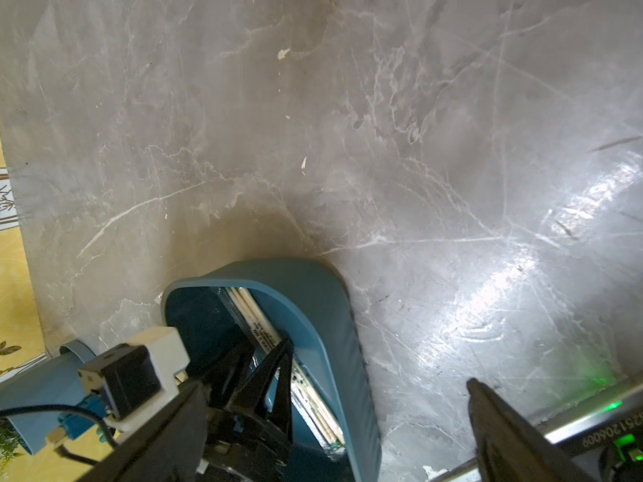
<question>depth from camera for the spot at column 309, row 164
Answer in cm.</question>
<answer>Somewhere near 20.3 cm.</answer>
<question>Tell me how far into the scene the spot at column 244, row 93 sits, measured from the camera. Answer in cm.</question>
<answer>20.8 cm, roughly.</answer>
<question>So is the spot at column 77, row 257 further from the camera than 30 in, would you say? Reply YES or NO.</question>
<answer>NO.</answer>
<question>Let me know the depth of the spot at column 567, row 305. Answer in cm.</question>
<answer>About 15.8 cm from the camera.</answer>
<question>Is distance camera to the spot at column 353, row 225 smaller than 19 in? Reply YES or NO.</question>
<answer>YES.</answer>
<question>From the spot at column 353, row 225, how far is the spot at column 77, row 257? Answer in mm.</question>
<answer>I get 472 mm.</answer>
